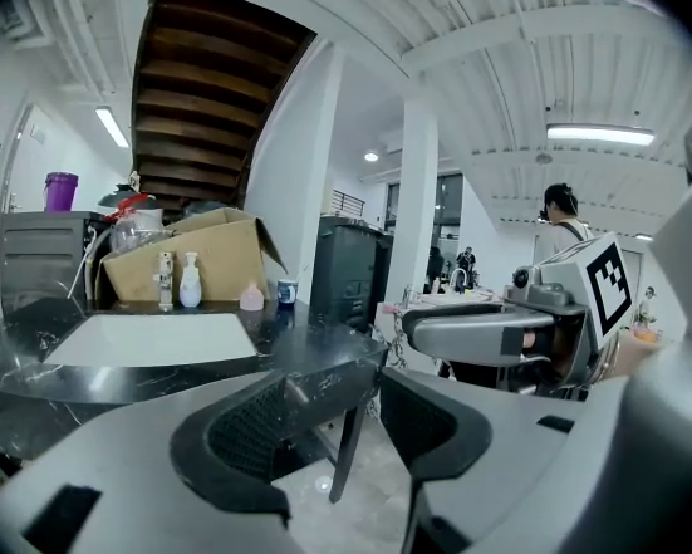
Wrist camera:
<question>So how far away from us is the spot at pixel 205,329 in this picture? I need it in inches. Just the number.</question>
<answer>15.1</answer>
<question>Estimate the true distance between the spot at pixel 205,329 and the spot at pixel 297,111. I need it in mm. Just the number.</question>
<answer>1688</answer>
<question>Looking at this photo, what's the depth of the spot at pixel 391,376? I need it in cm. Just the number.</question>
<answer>8.7</answer>
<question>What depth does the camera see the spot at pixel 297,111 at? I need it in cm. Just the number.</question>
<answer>120.4</answer>
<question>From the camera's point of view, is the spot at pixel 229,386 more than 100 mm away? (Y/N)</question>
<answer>N</answer>
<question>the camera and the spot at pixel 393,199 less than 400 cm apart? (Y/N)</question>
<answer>N</answer>
